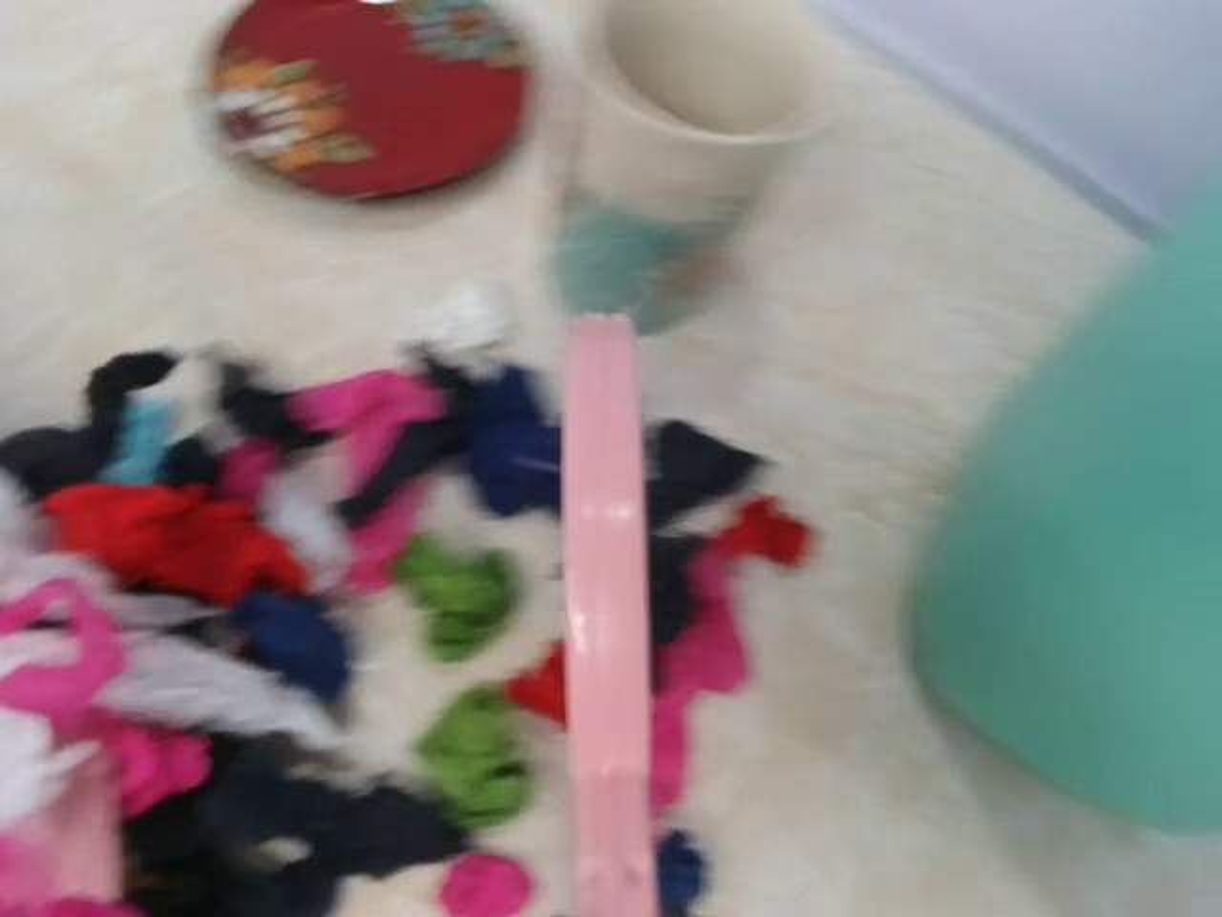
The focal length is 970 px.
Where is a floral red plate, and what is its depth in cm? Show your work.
Pixel: (350, 96)
Endpoints: (210, 99), (524, 99)
Apparent size = 524 − 210 = 314 px
True size ≈ 14.7 cm
Distance = focal length × true size / apparent size = 970 × 14.7 / 314 = 45.4 cm
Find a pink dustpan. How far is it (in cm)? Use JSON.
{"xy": [604, 453], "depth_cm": 11.9}
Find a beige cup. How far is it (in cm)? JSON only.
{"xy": [707, 90], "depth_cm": 37.2}
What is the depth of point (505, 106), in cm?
44.7
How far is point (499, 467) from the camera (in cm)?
36.7
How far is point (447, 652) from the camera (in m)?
0.342
